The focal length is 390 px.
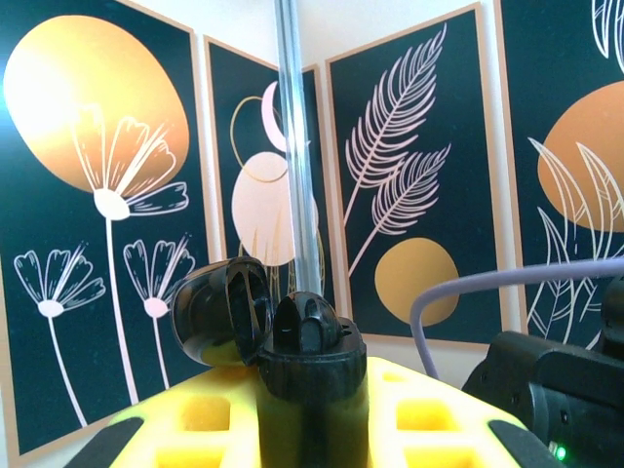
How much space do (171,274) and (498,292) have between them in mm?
576

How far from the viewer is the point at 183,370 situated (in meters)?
0.640

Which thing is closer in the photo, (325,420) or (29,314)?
(325,420)

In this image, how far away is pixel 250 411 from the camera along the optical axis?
66 millimetres

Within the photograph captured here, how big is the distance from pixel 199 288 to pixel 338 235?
0.809m

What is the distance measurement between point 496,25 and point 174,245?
2.203 ft

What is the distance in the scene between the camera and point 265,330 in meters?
0.082

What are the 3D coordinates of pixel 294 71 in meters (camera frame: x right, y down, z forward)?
(-0.035, -0.383, 0.895)

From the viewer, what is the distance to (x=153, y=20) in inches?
25.04

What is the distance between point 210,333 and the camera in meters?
0.072

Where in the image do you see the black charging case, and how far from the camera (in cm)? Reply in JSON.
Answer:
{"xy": [310, 352], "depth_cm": 6.8}

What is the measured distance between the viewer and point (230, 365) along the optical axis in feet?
0.246

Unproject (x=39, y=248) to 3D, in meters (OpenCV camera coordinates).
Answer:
(-0.341, 0.015, 0.481)

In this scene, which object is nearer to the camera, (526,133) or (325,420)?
(325,420)

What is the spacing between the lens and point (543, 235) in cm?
64.9

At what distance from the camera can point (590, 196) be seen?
0.608 meters

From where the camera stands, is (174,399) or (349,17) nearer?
(174,399)

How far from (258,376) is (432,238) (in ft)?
2.400
